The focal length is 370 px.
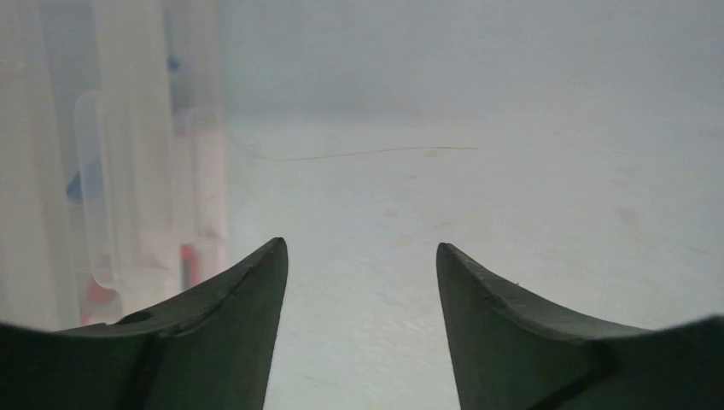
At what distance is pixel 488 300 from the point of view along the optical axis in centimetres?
8.7

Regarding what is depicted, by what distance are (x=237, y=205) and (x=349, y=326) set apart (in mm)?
114

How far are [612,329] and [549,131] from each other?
0.648 feet

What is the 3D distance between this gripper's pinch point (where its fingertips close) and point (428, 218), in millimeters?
105

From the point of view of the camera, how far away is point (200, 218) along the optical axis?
24.4 centimetres

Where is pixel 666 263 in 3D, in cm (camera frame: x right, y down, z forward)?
(20.7, 3.9, 24.9)

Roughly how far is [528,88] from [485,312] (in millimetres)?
186

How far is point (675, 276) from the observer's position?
25.0 cm

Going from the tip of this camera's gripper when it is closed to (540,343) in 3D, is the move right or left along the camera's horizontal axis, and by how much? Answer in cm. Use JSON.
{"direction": "right", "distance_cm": 3.1}

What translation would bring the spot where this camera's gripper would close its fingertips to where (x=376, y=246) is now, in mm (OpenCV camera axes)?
(10, 9, 99)

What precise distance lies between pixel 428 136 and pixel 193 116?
0.150m

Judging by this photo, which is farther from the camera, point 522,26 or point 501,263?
point 501,263

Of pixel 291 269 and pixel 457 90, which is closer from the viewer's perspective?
pixel 457 90

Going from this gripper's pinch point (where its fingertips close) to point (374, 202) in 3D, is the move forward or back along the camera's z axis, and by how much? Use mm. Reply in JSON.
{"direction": "forward", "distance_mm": 93}

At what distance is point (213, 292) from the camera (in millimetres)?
91

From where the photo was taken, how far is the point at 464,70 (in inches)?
8.92

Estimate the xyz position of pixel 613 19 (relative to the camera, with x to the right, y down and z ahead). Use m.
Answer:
(0.152, -0.114, 0.220)

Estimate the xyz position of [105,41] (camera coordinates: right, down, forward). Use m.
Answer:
(-0.157, -0.100, 0.221)

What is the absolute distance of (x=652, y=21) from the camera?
220 millimetres

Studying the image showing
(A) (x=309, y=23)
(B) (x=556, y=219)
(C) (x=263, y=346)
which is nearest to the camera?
(C) (x=263, y=346)

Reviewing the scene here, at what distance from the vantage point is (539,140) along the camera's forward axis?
9.22 inches

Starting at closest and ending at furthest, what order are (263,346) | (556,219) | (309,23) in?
1. (263,346)
2. (309,23)
3. (556,219)

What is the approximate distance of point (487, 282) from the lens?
0.321 feet

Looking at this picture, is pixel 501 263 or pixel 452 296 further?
pixel 501 263

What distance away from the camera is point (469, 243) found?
24.7cm

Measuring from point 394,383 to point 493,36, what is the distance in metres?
0.244

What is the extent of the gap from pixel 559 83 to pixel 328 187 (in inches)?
6.30
